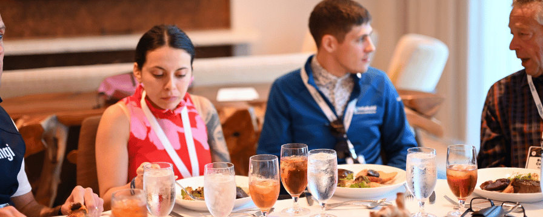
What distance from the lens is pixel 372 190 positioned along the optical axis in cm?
155

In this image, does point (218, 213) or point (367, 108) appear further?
point (367, 108)

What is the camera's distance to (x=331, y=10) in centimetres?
249

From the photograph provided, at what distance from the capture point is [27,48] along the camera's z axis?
20.8 ft

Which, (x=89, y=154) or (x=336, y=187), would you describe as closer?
(x=336, y=187)

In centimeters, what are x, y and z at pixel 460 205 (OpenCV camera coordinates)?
(52, 26, 148)

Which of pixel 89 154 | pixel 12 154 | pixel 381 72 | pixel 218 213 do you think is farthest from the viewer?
pixel 381 72

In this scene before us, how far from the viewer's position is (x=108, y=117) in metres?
1.92

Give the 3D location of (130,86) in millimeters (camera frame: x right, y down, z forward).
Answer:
(-638, -97, 2430)

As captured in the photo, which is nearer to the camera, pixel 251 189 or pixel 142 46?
pixel 251 189

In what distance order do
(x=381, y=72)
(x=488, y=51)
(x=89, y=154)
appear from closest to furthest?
1. (x=89, y=154)
2. (x=381, y=72)
3. (x=488, y=51)

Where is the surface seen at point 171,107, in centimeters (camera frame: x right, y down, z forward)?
(-37, 0, 200)

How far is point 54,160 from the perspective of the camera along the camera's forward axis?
2296mm

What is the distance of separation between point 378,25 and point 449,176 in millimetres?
6065

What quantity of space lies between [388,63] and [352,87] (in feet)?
15.9

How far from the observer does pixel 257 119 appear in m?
2.68

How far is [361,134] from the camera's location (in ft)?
7.88

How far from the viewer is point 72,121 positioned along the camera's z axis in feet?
7.61

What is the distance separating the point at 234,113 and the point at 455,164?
127cm

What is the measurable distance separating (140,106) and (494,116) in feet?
4.55

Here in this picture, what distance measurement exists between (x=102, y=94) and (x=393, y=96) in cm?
132

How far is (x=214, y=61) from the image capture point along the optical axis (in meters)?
2.78

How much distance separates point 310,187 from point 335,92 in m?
1.07
